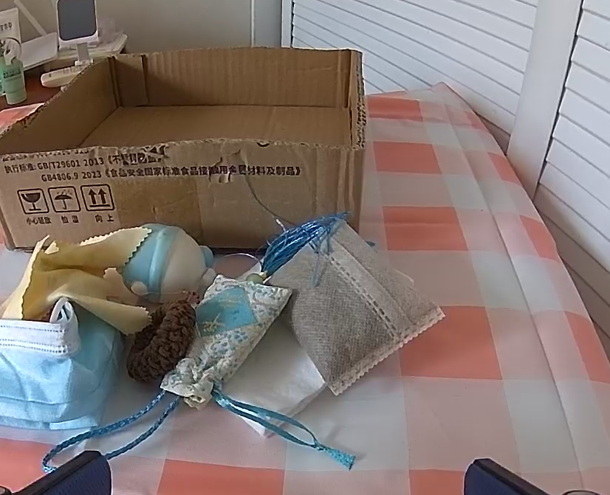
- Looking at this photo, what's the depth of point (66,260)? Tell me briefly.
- From the lens, point (66,260) is about 28.8 cm away.
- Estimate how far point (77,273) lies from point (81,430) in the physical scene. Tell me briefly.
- The segment joining point (81,430) and point (77,273) has a length of 8.9 cm.
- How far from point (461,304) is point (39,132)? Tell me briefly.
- Measured point to point, point (39,132) and point (461,304) are 34.1 cm apart.
